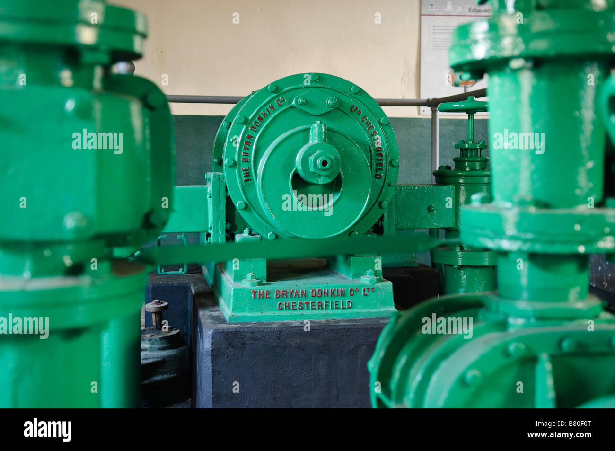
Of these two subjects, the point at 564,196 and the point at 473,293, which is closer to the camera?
the point at 564,196

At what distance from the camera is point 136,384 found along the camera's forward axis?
2402 millimetres

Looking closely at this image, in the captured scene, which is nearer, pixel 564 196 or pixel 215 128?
pixel 564 196

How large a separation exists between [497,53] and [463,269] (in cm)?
216

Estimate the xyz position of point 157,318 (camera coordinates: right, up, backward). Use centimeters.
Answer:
(-69, -43, -291)

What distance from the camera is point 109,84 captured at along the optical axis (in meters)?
0.90

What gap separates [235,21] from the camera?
177 inches

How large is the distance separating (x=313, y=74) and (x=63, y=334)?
1731 millimetres

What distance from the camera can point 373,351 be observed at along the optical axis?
2281 millimetres

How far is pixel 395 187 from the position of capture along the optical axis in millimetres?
2535

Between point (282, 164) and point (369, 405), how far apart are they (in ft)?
3.00

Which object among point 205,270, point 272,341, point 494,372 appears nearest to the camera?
point 494,372

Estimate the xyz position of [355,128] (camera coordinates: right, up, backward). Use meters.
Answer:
(0.18, 0.36, -2.37)

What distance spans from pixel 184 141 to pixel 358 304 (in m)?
2.35

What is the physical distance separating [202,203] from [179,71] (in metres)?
2.19

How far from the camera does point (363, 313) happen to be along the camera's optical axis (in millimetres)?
2383

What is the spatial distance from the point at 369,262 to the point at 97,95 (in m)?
1.78

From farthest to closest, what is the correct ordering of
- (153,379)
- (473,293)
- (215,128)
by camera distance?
(215,128) > (153,379) > (473,293)

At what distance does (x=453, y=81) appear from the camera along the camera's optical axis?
106 centimetres

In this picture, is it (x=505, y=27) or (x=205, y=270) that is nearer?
(x=505, y=27)

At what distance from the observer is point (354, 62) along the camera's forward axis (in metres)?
4.74

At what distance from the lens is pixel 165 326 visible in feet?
9.53

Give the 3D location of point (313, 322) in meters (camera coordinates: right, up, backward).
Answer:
(0.02, -0.35, -2.31)
